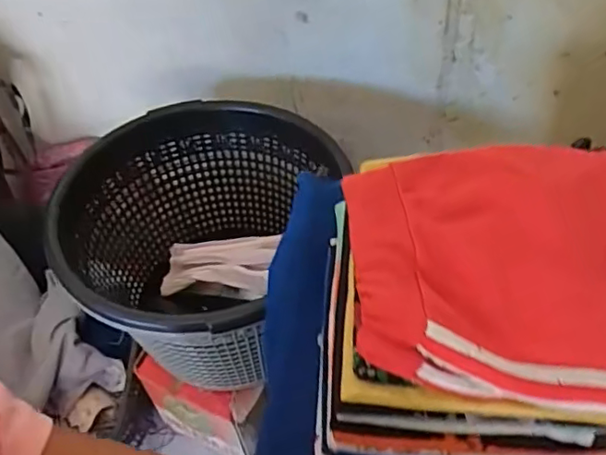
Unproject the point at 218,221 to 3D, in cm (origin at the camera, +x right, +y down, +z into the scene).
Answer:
(-18.3, -1.3, 127.6)

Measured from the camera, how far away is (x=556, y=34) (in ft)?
3.626

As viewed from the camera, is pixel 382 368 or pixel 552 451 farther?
pixel 552 451

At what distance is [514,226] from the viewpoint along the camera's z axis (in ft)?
1.379

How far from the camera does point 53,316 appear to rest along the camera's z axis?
142.4 cm

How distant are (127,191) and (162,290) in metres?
0.205

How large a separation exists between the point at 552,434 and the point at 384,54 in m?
0.918

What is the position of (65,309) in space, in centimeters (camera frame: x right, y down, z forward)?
(-57.0, 20.0, 143.2)

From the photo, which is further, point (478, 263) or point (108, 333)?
point (108, 333)

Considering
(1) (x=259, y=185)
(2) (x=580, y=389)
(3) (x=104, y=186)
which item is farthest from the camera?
(1) (x=259, y=185)

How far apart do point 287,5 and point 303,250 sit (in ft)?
2.309

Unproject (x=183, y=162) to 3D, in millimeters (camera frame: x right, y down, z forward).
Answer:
(-239, -129, 1191)

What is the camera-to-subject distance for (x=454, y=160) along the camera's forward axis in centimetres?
45.9

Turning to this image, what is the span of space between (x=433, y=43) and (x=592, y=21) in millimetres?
297

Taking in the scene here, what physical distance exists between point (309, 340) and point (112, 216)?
688 millimetres

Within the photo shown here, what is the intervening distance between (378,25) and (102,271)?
2.316ft

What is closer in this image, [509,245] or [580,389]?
[580,389]

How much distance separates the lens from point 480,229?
0.421 meters

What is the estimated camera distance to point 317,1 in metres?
1.107

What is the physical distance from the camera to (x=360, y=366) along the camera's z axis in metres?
0.393

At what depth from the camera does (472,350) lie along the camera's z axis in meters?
0.361

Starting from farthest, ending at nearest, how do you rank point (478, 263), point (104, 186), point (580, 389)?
point (104, 186) > point (478, 263) > point (580, 389)

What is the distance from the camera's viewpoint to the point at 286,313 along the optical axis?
0.587 metres
